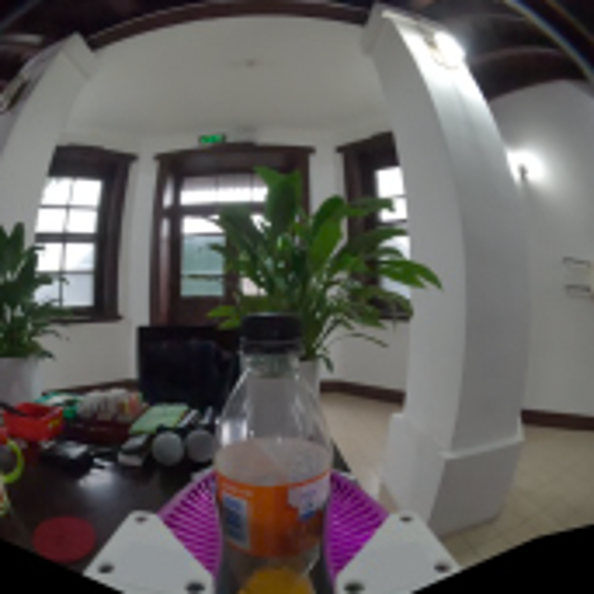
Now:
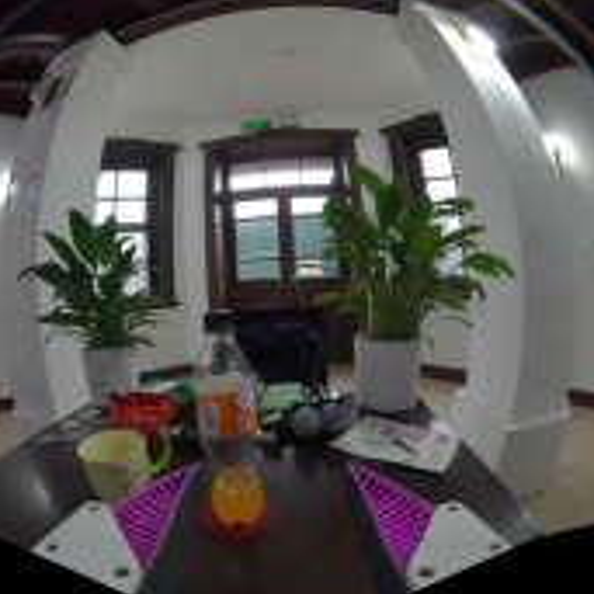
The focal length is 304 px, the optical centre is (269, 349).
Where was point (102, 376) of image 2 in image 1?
[5, 386]
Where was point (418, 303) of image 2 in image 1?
[322, 319]
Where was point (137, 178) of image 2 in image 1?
[92, 187]
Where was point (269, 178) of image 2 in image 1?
[221, 194]
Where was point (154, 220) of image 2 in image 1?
[103, 231]
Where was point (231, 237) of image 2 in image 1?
[177, 252]
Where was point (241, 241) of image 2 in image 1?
[187, 256]
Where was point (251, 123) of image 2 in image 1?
[207, 136]
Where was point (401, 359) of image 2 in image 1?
[297, 381]
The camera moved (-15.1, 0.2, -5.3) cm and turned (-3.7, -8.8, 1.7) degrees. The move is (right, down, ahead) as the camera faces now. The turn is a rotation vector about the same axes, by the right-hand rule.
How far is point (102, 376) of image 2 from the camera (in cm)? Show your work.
Same point in image 1: (5, 386)
Lens distortion: too large to triangulate
Depth by eye ≈ 68.7 cm
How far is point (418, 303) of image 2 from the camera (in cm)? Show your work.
Same point in image 1: (322, 319)
Lens distortion: too large to triangulate
Depth by eye ≈ 63.2 cm
